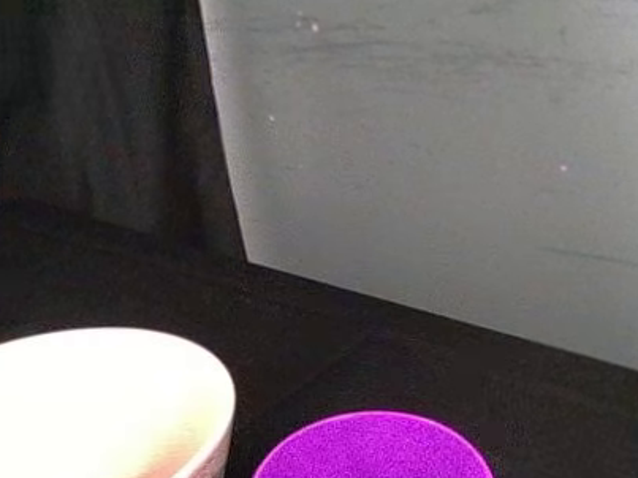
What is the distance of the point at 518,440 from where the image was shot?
0.991ft

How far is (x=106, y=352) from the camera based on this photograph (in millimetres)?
264

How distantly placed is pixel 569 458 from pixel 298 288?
0.248m

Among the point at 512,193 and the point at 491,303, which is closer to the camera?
the point at 512,193

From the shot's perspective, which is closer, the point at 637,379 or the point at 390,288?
the point at 637,379

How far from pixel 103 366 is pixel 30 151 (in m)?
0.663

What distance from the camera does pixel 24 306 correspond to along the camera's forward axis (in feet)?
1.623

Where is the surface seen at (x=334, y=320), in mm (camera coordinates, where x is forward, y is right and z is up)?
(431, 11, -57)

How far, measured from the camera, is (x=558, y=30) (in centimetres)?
61.7

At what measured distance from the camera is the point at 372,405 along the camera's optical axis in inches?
13.26

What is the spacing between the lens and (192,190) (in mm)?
868

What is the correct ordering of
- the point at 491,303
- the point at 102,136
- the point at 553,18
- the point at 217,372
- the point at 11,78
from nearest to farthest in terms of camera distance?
the point at 217,372, the point at 553,18, the point at 491,303, the point at 11,78, the point at 102,136

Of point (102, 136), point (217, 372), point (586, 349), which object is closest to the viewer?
point (217, 372)

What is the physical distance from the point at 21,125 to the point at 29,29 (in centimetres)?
11.9

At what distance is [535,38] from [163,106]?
485mm

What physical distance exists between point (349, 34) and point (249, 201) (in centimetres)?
31.3

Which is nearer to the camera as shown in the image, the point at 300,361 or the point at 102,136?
the point at 300,361

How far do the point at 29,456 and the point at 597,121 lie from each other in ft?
1.876

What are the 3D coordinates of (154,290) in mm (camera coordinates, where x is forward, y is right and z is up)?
(502, -132, -42)

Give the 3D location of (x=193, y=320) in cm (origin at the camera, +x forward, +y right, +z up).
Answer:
(44.9, -9.0, -5.9)

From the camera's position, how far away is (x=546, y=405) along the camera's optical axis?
32.5cm

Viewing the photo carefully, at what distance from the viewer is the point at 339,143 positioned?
0.825 metres

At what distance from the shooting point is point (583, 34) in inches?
23.76
